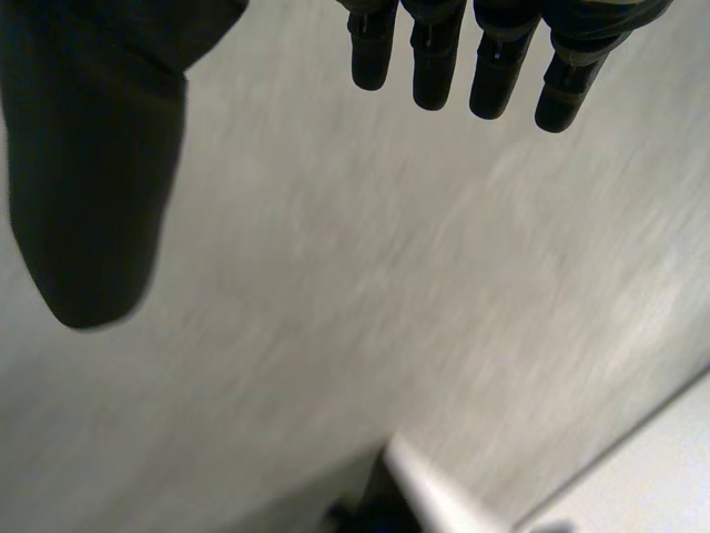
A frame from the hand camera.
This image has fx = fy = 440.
depth from camera for pixel (520, 160)
(1) 0.842 m (2) 0.560 m (3) 1.266 m
(1) 0.842 m
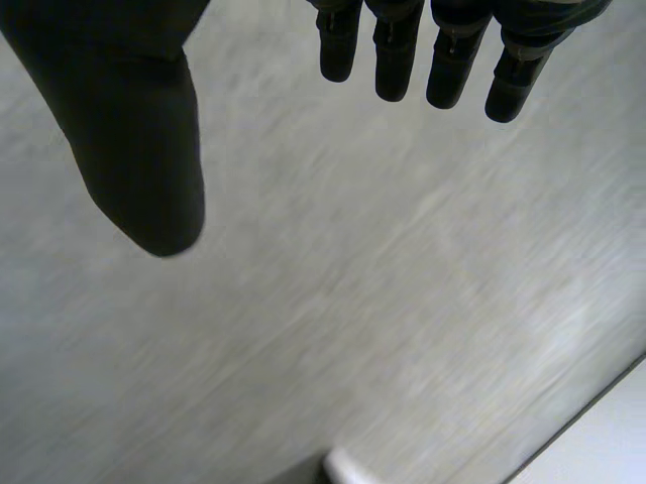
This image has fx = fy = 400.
depth from camera for pixel (282, 221)
(1) 1.313 m (2) 0.738 m
(2) 0.738 m
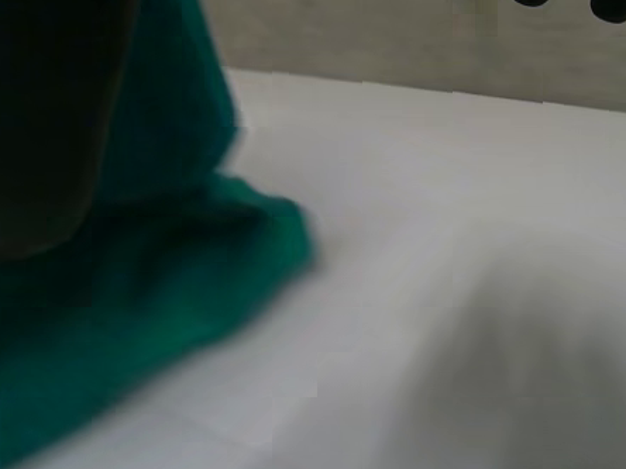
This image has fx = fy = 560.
depth from camera for pixel (264, 79)
(1) 1.307 m (2) 0.770 m (3) 2.218 m
(2) 0.770 m
